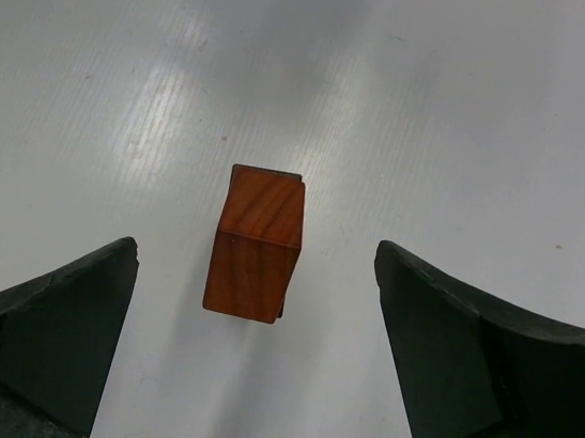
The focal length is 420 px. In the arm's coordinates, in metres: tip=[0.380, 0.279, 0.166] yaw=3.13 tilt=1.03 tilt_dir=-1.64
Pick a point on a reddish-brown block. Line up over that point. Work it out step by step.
Reddish-brown block: at (257, 245)
Going straight down, the gripper lands at: (254, 249)
Error right in the image ≈ 0.001 m
Error up in the image ≈ 0.002 m
Image right, in the arm's axes = (cos(yaw), sin(yaw)) = (cos(3.13), sin(3.13)) = (-1.000, 0.012)
Image up, in the arm's axes = (-sin(yaw), cos(yaw)) = (-0.012, -1.000)
Move = error right * image right + error up * image up = 0.001 * (-1.000, 0.012) + 0.002 * (-0.012, -1.000) = (-0.001, -0.002) m
New position = tip + move = (0.380, 0.279) + (-0.001, -0.002) = (0.379, 0.277) m
Distance to move = sqrt((-0.001)^2 + (-0.002)^2) = 0.002 m
Already lined up (within 0.02 m)? 0.002 < 0.02, so yes
